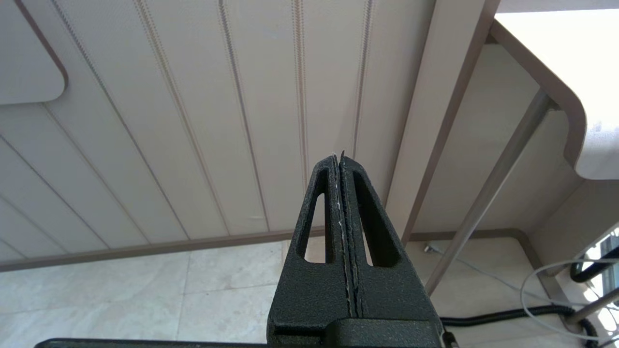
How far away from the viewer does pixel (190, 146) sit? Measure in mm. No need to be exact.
~693 mm.

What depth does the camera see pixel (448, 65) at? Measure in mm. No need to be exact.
~464 mm.

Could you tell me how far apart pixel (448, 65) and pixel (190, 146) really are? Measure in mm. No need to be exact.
~527 mm.

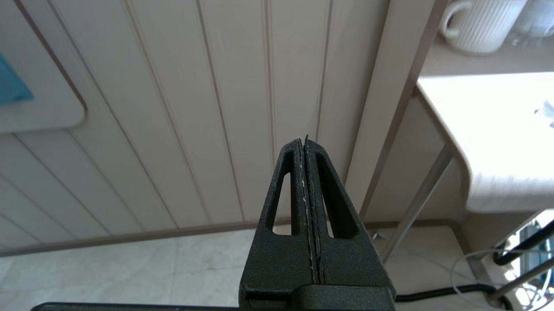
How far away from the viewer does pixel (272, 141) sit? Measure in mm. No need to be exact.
~754 mm.

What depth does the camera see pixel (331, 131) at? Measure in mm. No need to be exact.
~751 mm.

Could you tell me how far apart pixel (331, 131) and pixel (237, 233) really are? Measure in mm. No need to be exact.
~539 mm.

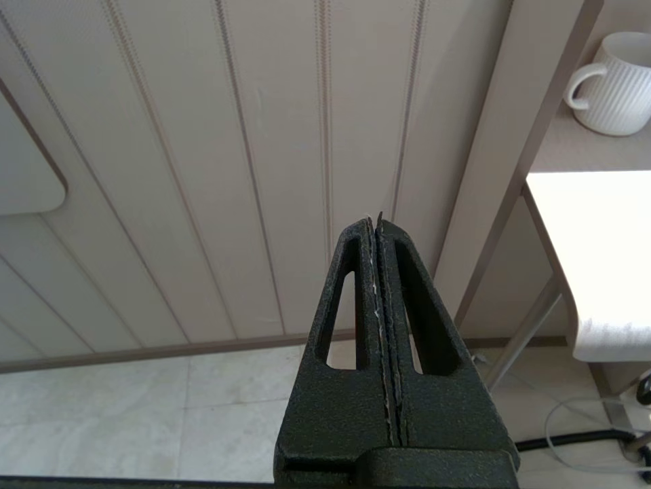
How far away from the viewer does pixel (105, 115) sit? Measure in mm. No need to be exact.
~612 mm.

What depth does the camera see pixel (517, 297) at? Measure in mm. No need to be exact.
~996 mm.

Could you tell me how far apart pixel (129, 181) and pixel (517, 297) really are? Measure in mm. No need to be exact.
~827 mm.

